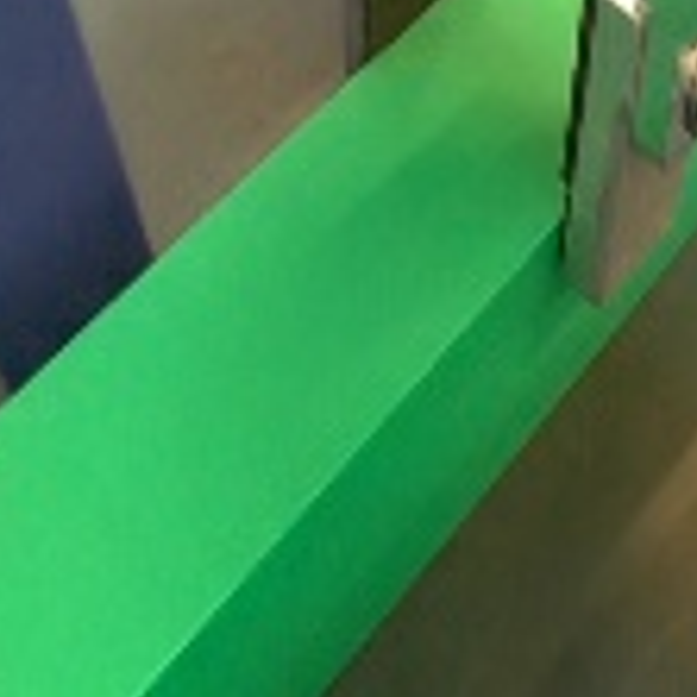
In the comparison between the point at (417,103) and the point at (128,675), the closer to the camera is the point at (128,675).
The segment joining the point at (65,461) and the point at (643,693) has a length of 3 inches.
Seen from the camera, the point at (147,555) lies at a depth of 5 inches.
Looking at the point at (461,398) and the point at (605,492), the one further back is the point at (605,492).
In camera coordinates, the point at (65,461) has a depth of 5 inches.
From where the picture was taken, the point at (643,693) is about 5 inches away.
